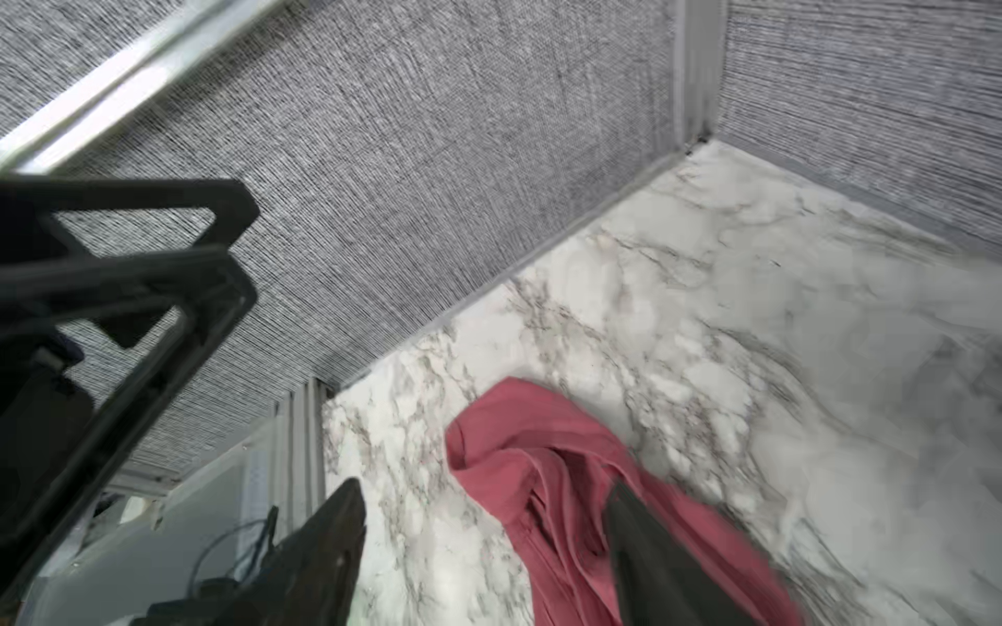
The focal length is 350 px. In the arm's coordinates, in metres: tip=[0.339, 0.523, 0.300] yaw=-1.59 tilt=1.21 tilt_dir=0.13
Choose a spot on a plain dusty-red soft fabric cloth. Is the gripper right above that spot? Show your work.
Plain dusty-red soft fabric cloth: at (537, 461)
Going straight down, the gripper lands at: (611, 582)
Error right in the image ≈ -0.037 m
Error up in the image ≈ 0.077 m
Image right, in the arm's axes = (cos(yaw), sin(yaw)) = (cos(-1.59), sin(-1.59)) = (-0.019, -1.000)
Image up, in the arm's axes = (-sin(yaw), cos(yaw)) = (1.000, -0.019)
Move = error right · image right + error up · image up = -0.037 · (-0.019, -1.000) + 0.077 · (1.000, -0.019) = (0.078, 0.036) m
New position = tip + move = (0.339, 0.523) + (0.078, 0.036) = (0.417, 0.559) m
Distance to move = √(0.078² + 0.036²) = 0.086 m
Lined up (within 0.02 m)? 0.086 ≥ 0.02, so no
